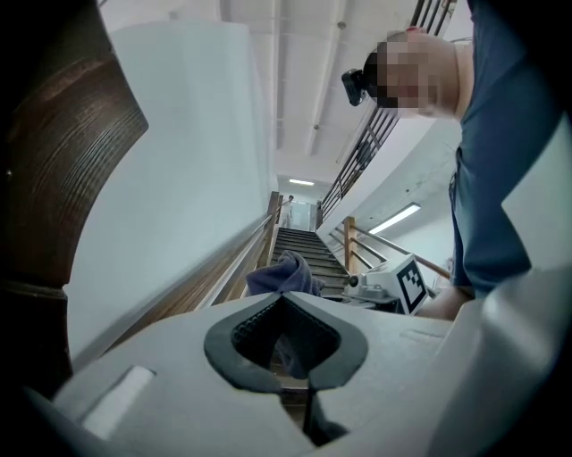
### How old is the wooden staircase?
Can't tell from the photo.

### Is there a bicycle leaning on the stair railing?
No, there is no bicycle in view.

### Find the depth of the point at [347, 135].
13.1ft

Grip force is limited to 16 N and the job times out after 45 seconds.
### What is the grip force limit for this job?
16 N

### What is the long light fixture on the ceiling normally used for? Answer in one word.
Lighting

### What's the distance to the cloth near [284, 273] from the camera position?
0.4ft

